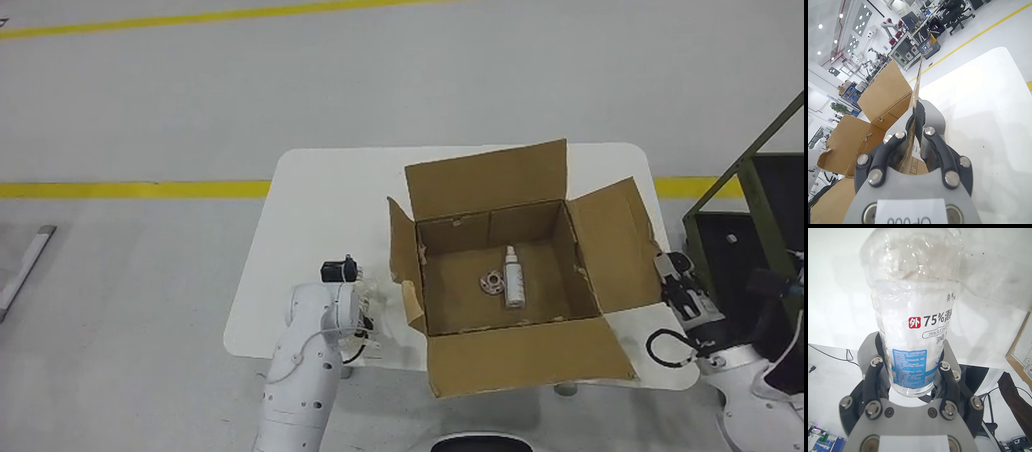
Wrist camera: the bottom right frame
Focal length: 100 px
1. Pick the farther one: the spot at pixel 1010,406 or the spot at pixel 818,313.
spot at pixel 1010,406
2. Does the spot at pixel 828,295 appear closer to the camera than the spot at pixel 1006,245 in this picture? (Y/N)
N
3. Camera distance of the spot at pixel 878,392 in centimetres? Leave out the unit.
6.8
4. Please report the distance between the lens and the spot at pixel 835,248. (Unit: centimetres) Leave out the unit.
10.1
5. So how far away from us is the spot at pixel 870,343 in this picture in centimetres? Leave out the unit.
10.4
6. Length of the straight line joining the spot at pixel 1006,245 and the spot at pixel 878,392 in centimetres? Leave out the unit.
19.0
